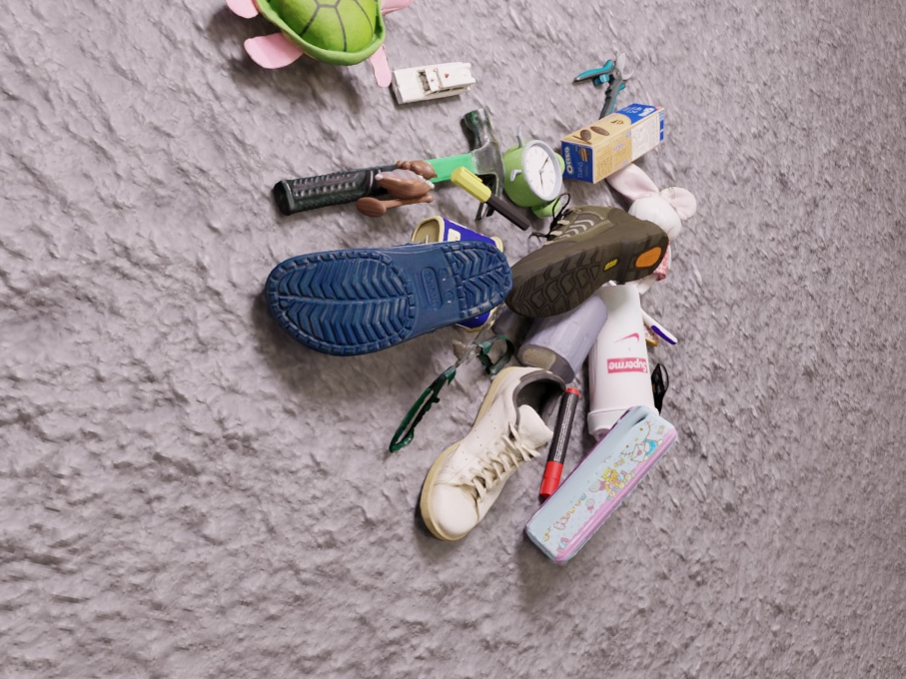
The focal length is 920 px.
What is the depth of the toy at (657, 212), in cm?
133.1
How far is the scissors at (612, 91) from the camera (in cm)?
134.9
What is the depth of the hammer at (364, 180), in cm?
102.4
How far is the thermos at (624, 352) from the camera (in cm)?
122.5
